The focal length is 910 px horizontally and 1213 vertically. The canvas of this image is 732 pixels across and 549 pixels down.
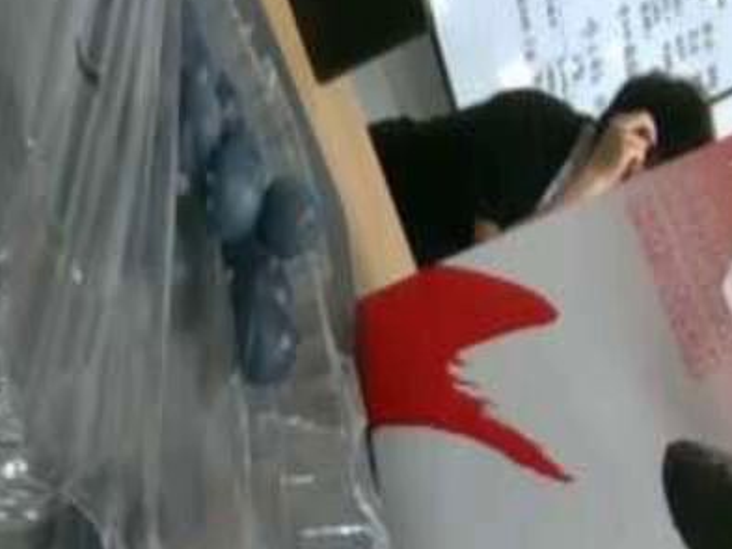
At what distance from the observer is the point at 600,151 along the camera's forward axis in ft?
5.872

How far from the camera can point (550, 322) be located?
0.428m

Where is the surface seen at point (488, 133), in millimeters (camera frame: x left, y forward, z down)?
(-234, 1921, -203)

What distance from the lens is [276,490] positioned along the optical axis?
0.755ft

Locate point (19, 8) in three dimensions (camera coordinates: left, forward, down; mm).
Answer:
(54, 139, -31)

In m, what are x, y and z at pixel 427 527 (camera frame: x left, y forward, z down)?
(-0.027, 0.407, 0.085)

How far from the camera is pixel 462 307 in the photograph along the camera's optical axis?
45.8 cm

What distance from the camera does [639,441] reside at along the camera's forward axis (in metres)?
0.381

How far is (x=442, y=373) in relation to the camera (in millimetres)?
443

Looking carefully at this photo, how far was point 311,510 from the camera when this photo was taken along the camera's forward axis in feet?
0.740

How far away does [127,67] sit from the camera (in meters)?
0.173

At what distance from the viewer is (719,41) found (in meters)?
3.011

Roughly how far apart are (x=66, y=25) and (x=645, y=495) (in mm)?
284

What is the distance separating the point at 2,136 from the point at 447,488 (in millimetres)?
309

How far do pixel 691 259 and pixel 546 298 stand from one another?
60 mm

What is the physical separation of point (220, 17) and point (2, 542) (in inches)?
6.71

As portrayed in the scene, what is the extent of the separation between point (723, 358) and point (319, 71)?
32.1cm

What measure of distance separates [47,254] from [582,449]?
297 mm
